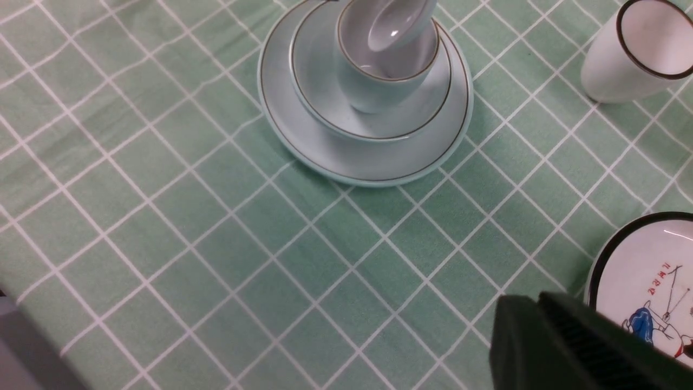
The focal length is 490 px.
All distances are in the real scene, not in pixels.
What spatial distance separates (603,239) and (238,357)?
0.321 metres

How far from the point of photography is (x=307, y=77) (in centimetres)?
38.9

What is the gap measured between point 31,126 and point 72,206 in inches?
2.86

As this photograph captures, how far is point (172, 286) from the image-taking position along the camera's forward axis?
0.362m

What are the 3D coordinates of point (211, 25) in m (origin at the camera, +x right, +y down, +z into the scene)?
(-0.124, -0.153, 0.424)

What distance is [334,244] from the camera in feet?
1.280

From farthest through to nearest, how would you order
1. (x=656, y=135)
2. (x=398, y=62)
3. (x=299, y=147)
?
(x=656, y=135) → (x=299, y=147) → (x=398, y=62)

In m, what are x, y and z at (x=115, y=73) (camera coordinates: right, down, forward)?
(-0.194, -0.105, 0.398)

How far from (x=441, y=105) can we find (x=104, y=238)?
27.1 cm

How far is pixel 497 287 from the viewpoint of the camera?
0.404 metres

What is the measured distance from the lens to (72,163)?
1.226ft

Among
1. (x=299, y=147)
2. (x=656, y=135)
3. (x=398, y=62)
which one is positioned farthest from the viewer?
(x=656, y=135)

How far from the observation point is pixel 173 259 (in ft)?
1.204

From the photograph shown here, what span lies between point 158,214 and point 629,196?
0.405 m

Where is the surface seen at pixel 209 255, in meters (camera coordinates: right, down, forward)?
(-0.111, 0.039, 0.372)

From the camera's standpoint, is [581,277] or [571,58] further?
[571,58]

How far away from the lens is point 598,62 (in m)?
0.428

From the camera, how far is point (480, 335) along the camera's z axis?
0.391 meters

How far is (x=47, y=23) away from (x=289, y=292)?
0.296 meters

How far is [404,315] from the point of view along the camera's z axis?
0.384 meters

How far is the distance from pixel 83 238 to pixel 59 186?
45 millimetres

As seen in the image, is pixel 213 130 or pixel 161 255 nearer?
pixel 161 255

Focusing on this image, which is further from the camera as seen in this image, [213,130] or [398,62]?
[213,130]
